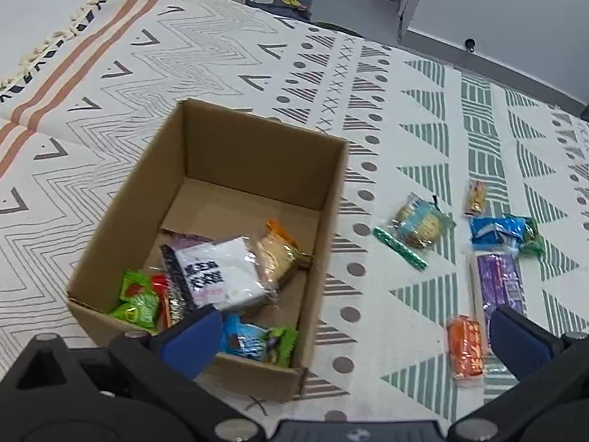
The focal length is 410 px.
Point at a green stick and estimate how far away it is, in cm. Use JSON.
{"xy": [399, 247], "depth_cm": 40.7}
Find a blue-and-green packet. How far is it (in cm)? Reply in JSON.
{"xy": [503, 230], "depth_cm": 43.1}
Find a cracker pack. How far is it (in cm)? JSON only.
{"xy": [419, 222], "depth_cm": 41.7}
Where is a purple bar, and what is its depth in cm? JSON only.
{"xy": [499, 281], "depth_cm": 38.9}
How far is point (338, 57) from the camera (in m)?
0.600
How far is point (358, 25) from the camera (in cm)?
160.2
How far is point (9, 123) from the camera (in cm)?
36.2
